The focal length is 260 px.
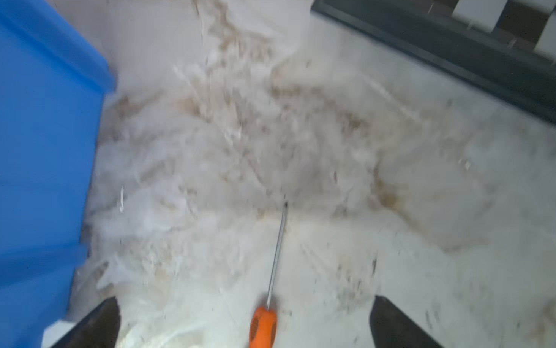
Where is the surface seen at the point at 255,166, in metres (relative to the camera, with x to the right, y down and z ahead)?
(-0.020, -0.006, 0.208)

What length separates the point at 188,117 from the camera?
211mm

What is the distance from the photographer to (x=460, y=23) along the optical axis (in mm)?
188

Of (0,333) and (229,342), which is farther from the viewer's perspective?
(229,342)

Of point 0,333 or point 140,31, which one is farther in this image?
point 140,31

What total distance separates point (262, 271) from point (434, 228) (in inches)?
5.14

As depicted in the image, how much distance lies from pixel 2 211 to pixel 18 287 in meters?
0.048

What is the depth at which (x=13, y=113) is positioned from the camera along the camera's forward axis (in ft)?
0.411

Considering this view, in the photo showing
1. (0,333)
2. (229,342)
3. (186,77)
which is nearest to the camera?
(0,333)

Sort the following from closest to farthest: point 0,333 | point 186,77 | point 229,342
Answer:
point 0,333
point 229,342
point 186,77

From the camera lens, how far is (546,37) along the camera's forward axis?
187 millimetres

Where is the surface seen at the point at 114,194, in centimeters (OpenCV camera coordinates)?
(-13.9, 1.6, 20.1)

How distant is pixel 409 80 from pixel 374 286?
0.502 ft

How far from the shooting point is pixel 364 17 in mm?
213

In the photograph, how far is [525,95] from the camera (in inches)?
8.37

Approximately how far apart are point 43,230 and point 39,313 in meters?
0.053

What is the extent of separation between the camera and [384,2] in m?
0.190

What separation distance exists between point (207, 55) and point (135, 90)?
71 mm

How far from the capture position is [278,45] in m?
0.221

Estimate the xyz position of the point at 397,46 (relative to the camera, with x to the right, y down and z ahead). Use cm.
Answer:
(9.5, -9.7, 21.9)

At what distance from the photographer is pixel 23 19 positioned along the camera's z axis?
12.2 centimetres

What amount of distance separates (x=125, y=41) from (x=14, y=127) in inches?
5.08
